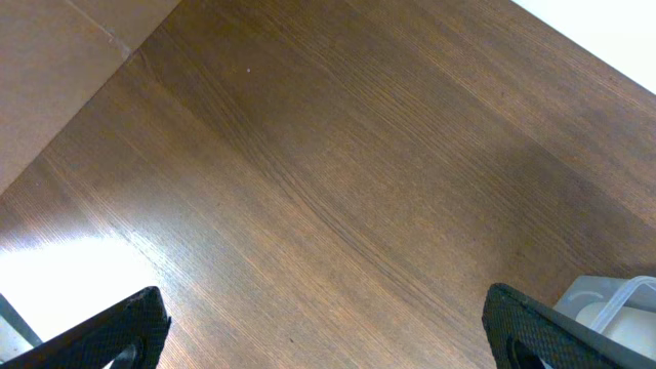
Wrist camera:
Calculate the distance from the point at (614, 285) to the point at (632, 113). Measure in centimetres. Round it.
Somewhere around 24 centimetres.
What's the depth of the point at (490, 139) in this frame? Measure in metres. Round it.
Somewhere near 0.45 metres.
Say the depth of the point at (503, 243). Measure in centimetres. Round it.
That's 43 centimetres.
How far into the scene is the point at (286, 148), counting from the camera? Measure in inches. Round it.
That's 19 inches.
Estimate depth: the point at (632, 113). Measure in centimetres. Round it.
That's 44 centimetres.
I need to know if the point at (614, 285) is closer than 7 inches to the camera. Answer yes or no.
no
